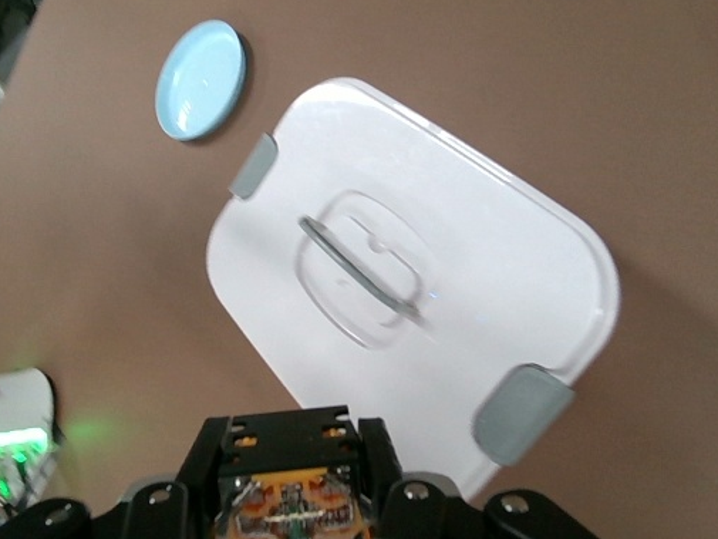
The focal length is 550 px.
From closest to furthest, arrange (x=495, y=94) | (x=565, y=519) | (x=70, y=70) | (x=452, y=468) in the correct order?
1. (x=565, y=519)
2. (x=452, y=468)
3. (x=495, y=94)
4. (x=70, y=70)

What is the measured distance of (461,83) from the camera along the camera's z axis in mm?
584

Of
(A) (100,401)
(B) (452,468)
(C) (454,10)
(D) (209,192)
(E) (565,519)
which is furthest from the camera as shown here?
(A) (100,401)

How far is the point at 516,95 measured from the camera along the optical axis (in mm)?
548

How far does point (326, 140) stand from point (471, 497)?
0.297 metres

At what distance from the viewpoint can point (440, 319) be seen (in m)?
0.392

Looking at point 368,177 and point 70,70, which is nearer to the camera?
point 368,177

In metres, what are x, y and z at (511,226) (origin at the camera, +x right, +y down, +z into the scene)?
(0.102, -0.029, 0.373)

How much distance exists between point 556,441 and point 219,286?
32.7cm

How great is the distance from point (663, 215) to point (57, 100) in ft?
3.618

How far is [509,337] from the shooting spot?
363 mm

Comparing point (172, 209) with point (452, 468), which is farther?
point (172, 209)

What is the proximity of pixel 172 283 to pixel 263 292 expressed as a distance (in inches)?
14.05

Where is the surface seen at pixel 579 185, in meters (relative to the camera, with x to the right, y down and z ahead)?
(0.199, -0.076, 0.505)

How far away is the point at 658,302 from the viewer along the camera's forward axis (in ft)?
1.504

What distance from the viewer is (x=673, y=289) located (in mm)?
454

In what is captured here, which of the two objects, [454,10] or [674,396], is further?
[454,10]

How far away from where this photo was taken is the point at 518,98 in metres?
0.547

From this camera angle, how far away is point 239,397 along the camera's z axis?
26.84 inches

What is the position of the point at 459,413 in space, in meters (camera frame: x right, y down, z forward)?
(0.067, 0.095, 0.373)

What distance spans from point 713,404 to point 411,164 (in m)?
0.291

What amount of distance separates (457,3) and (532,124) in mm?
177

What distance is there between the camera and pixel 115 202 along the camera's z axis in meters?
0.899
